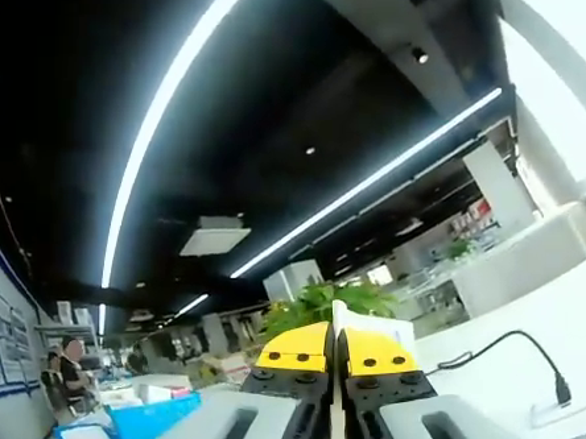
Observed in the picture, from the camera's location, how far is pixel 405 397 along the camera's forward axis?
0.189 feet

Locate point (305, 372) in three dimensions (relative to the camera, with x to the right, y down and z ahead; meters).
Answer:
(0.002, 0.044, 0.073)

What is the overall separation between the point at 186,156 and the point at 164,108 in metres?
0.976

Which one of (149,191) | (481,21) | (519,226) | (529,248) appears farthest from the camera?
(519,226)

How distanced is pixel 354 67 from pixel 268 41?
0.875 metres

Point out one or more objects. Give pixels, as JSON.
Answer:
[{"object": "white sheet goods", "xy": [379, 328]}]

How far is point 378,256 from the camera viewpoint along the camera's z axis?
17.166ft

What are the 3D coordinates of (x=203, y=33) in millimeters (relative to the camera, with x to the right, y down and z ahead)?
(-605, -1088, 1371)

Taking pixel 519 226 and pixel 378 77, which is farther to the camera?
pixel 519 226

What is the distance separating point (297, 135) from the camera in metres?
2.918

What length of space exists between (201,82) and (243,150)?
99.5cm

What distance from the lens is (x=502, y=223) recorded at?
153.30 inches

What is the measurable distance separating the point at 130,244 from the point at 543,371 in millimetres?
4615

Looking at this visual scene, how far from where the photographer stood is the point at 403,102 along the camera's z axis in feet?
9.160

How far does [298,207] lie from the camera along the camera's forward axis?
166.50 inches

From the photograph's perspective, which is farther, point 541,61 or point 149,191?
point 149,191

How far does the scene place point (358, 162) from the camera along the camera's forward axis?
11.948 ft

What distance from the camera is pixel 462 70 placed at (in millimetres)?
2488
